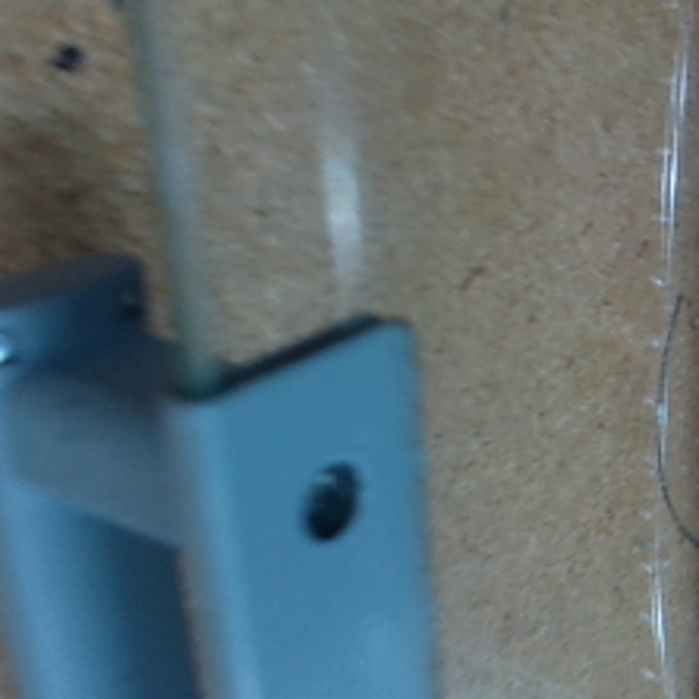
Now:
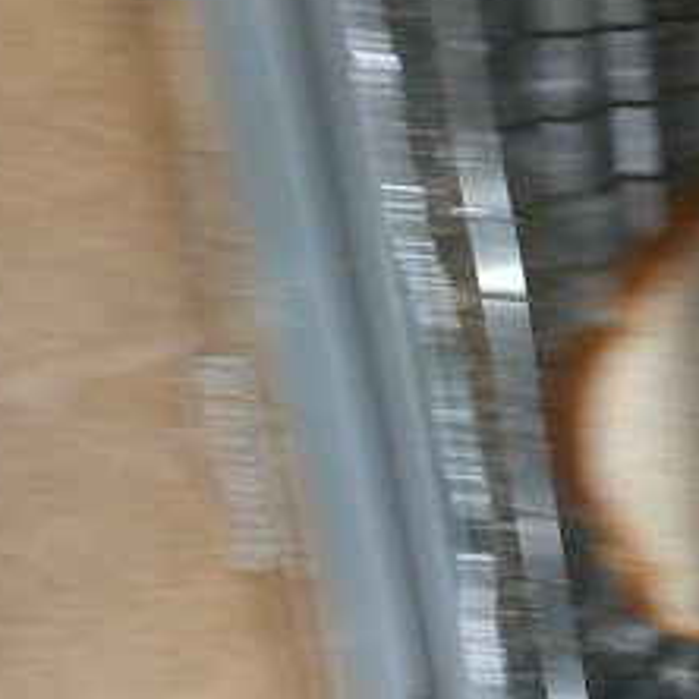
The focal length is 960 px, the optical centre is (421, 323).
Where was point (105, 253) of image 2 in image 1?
[629, 164]
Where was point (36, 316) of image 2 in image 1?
[559, 253]
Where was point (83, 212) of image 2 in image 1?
[616, 103]
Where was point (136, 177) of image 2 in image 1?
[668, 55]
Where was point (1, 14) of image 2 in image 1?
out of view
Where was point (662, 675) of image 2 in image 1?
out of view
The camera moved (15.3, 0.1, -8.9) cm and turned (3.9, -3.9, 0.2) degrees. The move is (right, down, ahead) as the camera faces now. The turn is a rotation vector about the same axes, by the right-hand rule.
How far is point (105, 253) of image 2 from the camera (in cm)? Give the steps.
Same point in image 1: (629, 164)
Lens distortion: small
With the camera's turn undone = (629, 164) rotated by (-3.9, 3.9, -0.2) degrees = (696, 228)
Parallax in x = 696 - 105 = 591 px
Pixels from centre = 696 - 421 = 275 px
Depth = (focal length · move right - pixels from centre · move ahead) / parallax = (960 · 15.3 - 275 · (-8.9)) / 591 = (14688 - (-2447.5)) / 591 = 17135.5 / 591 = 29.0 cm
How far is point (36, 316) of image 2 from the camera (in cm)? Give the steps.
Same point in image 1: (559, 253)
Lens distortion: small
With the camera's turn undone = (559, 253) rotated by (-3.9, 3.9, -0.2) degrees = (626, 317)
Parallax in x = 626 - 36 = 590 px
Pixels from centre = 626 - 421 = 205 px
Depth = (focal length · move right - pixels from centre · move ahead) / parallax = (960 · 15.3 - 205 · (-8.9)) / 590 = (14688 - (-1824.5)) / 590 = 16512.5 / 590 = 28.0 cm
